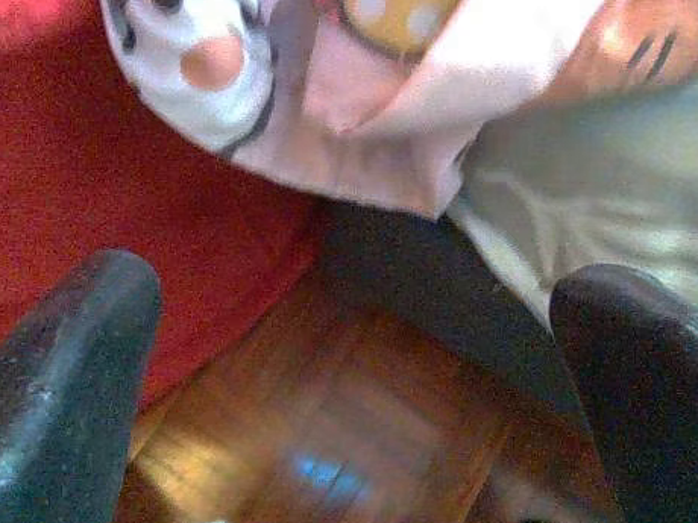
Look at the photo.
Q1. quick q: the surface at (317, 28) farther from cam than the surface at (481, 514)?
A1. no

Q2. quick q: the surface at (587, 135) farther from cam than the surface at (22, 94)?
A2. yes

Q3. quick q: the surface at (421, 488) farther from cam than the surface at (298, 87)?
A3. yes

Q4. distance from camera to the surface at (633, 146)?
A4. roughly 29.5 centimeters

